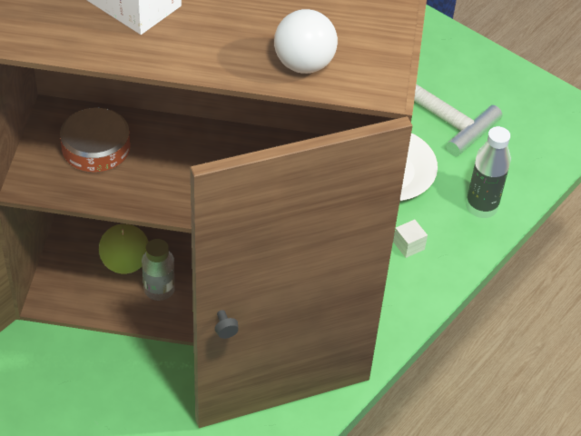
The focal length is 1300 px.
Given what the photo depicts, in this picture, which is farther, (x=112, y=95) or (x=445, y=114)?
(x=445, y=114)

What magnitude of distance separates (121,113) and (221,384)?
0.37m

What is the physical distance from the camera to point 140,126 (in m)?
1.66

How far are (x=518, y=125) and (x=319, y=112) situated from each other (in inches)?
20.34

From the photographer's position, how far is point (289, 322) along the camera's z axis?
1551 millimetres

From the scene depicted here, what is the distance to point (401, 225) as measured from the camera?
73.10 inches

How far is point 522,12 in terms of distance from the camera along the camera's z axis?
3536 mm

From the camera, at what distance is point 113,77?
1.38 meters

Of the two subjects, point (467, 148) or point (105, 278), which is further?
point (467, 148)

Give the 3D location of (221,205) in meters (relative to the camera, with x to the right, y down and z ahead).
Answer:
(-0.071, -0.013, 1.340)

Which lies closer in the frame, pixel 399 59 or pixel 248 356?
pixel 399 59

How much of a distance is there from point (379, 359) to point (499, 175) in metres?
0.32

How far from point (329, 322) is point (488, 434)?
1.21 metres

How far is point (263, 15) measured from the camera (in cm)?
144.5

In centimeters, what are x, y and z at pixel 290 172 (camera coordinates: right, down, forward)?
(0.0, -4.7, 133.7)

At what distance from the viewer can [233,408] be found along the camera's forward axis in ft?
5.44

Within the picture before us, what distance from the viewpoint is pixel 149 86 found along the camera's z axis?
5.403ft
